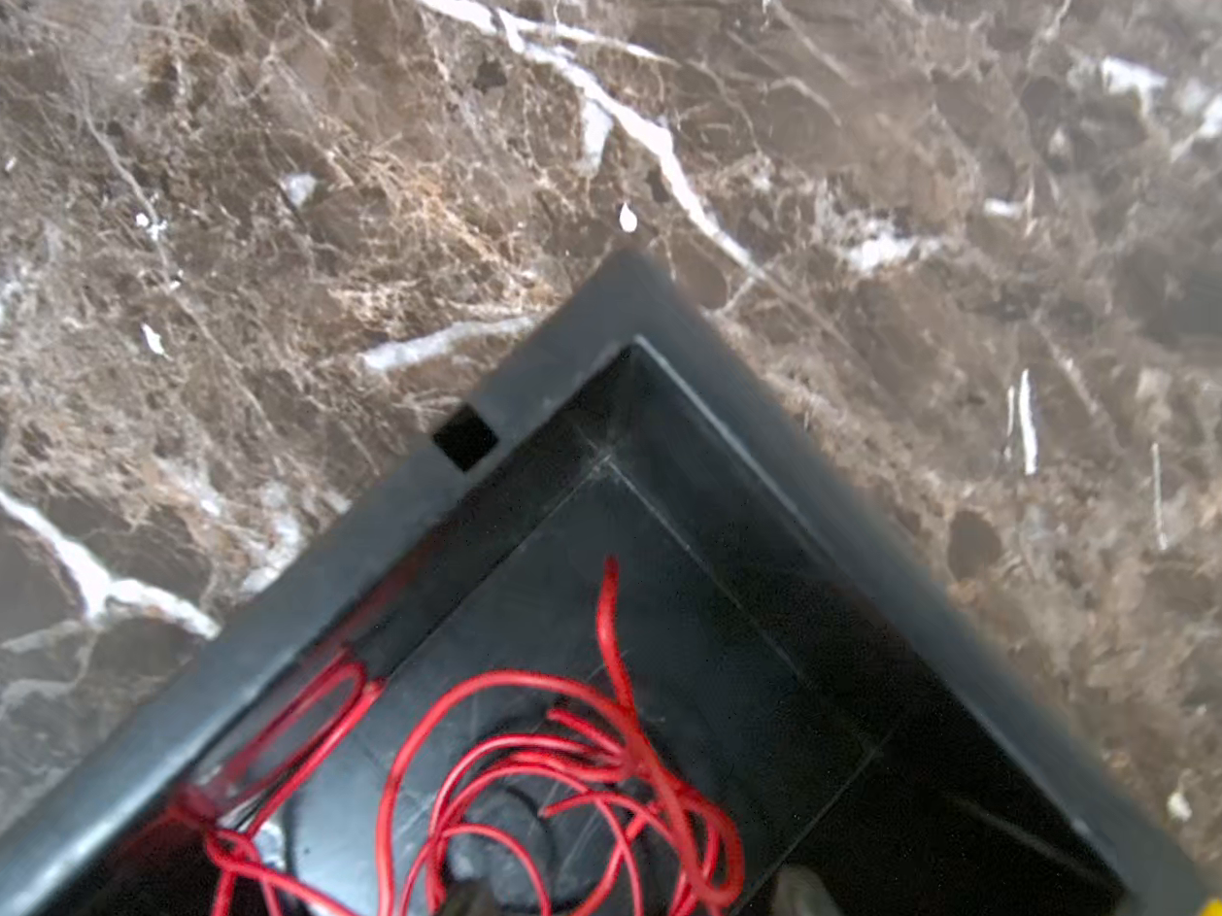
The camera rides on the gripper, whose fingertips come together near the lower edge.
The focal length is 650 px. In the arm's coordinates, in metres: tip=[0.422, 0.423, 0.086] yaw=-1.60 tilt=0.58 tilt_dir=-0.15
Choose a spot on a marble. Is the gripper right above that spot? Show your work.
Marble: at (1123, 236)
Where the gripper would land: (615, 798)
Gap right in the image ≈ 0.142 m
Gap up in the image ≈ 0.139 m
Image right, in the arm's axes = (cos(yaw), sin(yaw)) = (cos(-1.60), sin(-1.60)) = (-0.029, -1.000)
Image up, in the arm's axes = (-sin(yaw), cos(yaw)) = (1.000, -0.029)
Move = gap right · image right + gap up · image up = 0.142 · (-0.029, -1.000) + 0.139 · (1.000, -0.029) = (0.135, -0.146) m
Goal = tip + move = (0.422, 0.423) + (0.135, -0.146) = (0.557, 0.277) m
Distance to move = √(0.135² + (-0.146)²) = 0.199 m
Lined up (within 0.02 m)? 0.199 ≥ 0.02, so no
